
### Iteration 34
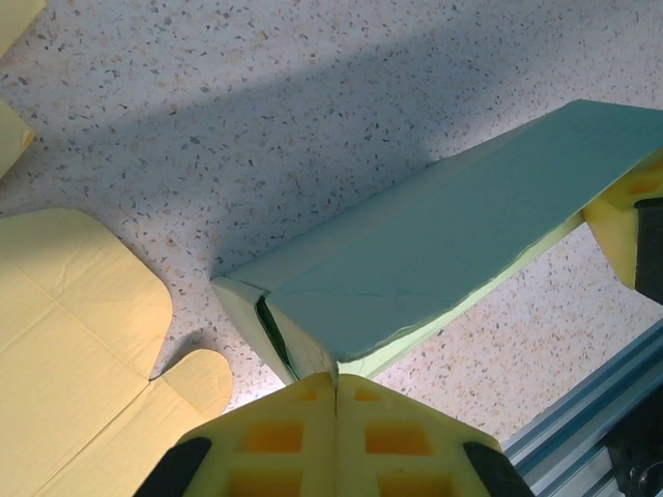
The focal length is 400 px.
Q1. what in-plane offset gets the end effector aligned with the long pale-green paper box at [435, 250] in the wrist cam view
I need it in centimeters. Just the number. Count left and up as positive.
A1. -2.8, 2.0


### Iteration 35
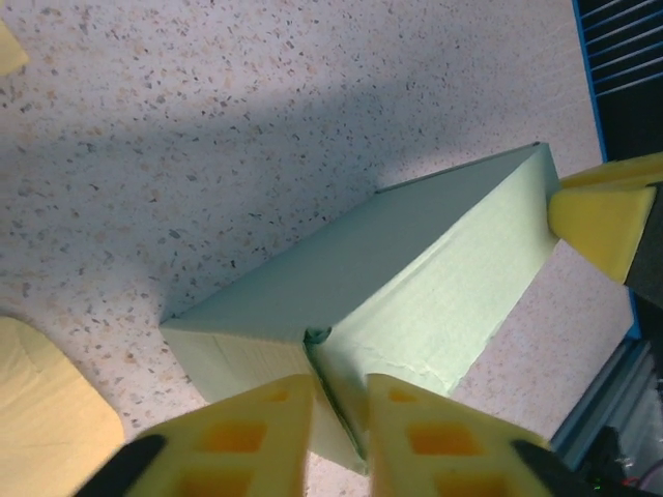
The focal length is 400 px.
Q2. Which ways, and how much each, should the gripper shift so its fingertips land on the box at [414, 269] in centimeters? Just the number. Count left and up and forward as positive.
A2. -2.1, 1.9, 2.7


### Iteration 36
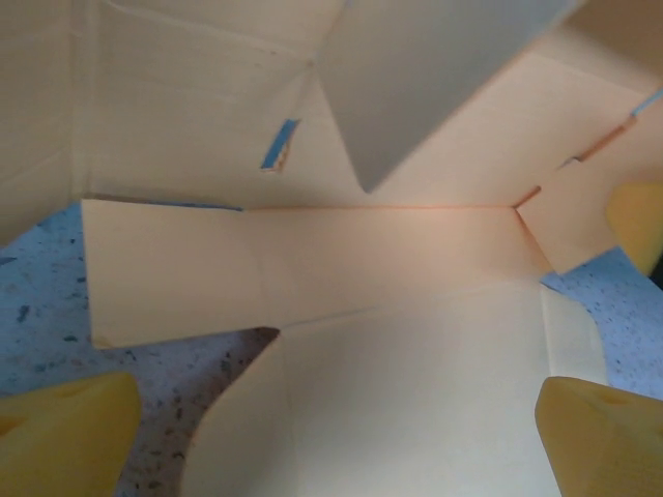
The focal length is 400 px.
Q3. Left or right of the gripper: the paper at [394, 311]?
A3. right


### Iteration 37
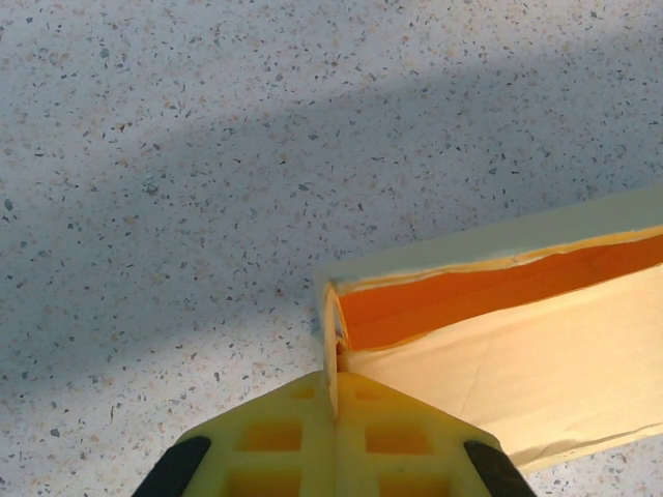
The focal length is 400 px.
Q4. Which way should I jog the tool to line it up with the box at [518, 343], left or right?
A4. right

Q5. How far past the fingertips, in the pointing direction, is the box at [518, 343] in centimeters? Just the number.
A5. 5.5


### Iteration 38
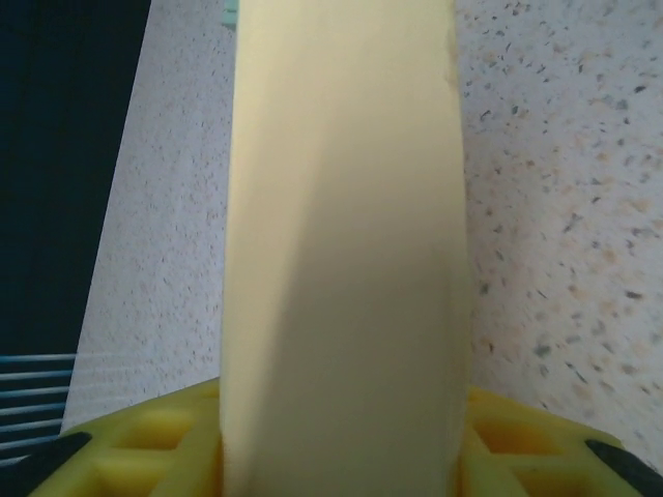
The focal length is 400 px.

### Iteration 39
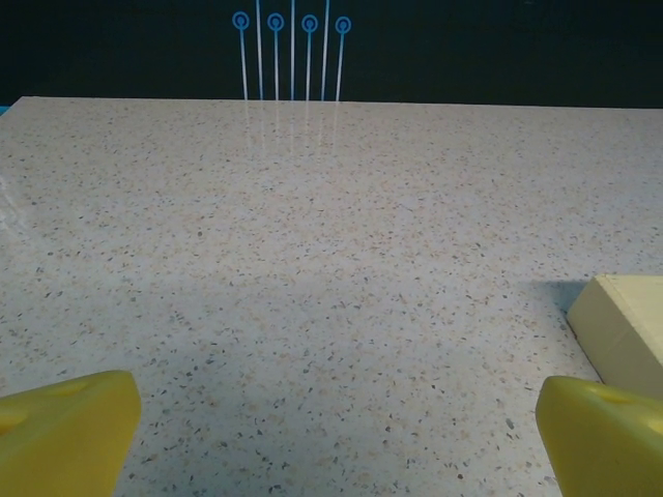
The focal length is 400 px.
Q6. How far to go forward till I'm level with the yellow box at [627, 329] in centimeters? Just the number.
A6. 10.5

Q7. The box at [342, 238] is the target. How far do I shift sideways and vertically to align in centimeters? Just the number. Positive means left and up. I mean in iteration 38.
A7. -0.1, 4.6

